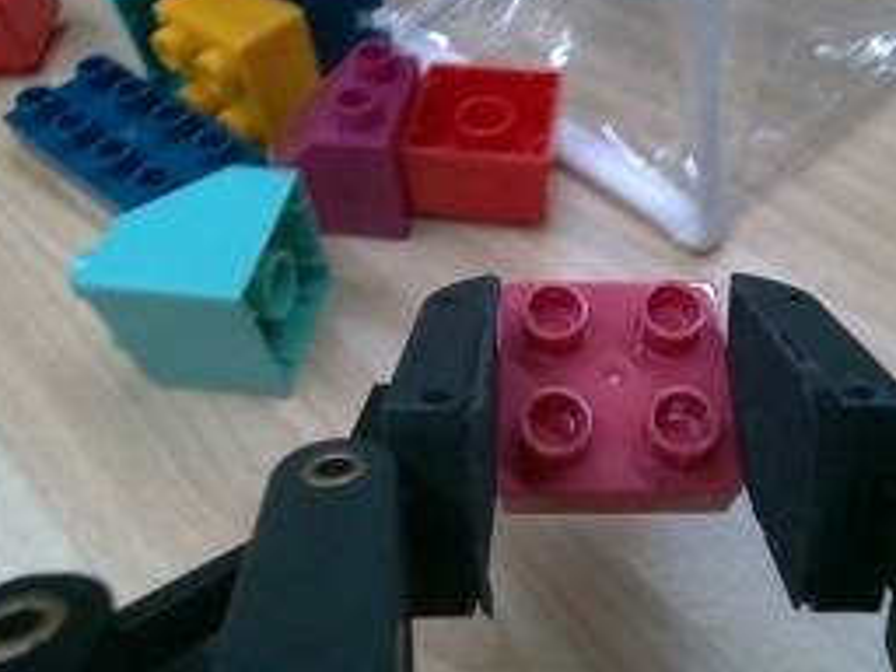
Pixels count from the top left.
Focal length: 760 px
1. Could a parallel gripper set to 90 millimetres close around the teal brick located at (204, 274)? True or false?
true
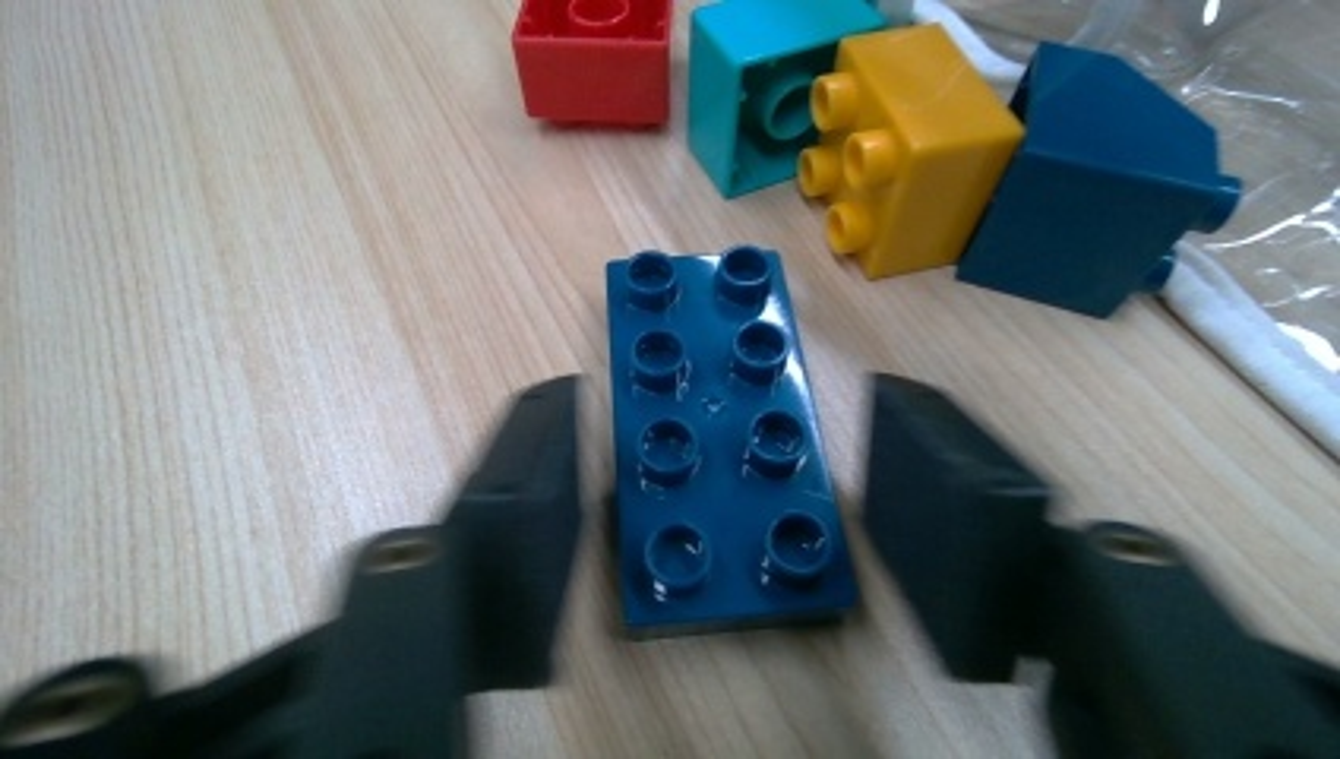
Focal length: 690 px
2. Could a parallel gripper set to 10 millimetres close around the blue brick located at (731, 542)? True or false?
false
